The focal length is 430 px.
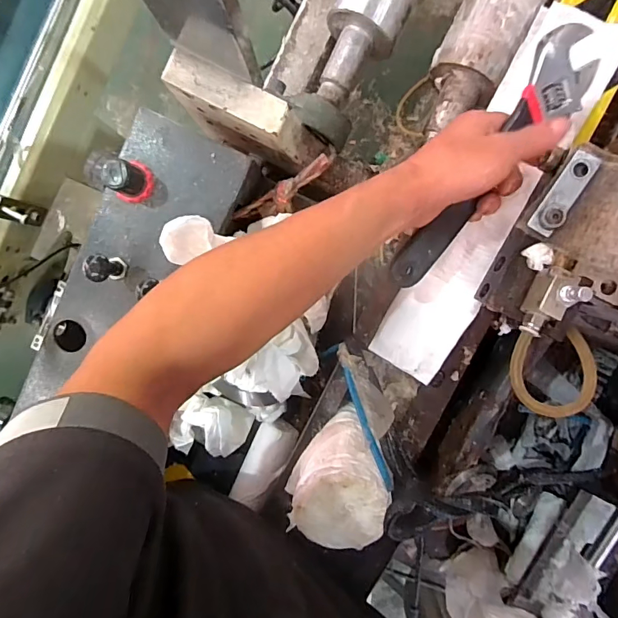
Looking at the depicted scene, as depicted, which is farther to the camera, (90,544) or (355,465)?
(355,465)

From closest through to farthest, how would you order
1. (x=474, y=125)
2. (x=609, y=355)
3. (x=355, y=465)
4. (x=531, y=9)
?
(x=474, y=125), (x=355, y=465), (x=531, y=9), (x=609, y=355)

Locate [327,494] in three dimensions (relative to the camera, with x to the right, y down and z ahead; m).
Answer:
(0.015, 0.150, 0.345)

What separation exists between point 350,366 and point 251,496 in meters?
0.210

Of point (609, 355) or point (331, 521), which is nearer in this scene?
point (331, 521)

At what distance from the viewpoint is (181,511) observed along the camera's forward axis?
35.5 centimetres

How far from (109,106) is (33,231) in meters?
0.809

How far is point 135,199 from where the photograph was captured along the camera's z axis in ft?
1.257

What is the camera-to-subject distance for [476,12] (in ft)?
1.285

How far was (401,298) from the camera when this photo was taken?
40.1 cm

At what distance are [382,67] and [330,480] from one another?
1212mm

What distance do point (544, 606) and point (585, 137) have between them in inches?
18.69

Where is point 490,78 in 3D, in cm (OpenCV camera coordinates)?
(16.7, -21.1, 39.2)

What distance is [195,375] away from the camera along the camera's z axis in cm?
27.1

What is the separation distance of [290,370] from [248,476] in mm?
150

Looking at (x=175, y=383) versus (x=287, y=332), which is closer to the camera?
(x=175, y=383)

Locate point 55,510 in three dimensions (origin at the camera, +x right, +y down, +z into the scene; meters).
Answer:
(-0.103, 0.082, 0.173)

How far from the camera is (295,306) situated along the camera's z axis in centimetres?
29.9

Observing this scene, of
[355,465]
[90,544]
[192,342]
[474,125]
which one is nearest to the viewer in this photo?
[90,544]

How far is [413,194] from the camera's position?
0.981 ft

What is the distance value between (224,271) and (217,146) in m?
0.173

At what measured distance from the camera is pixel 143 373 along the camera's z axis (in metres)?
0.247

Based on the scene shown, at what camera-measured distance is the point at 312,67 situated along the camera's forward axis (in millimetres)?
472
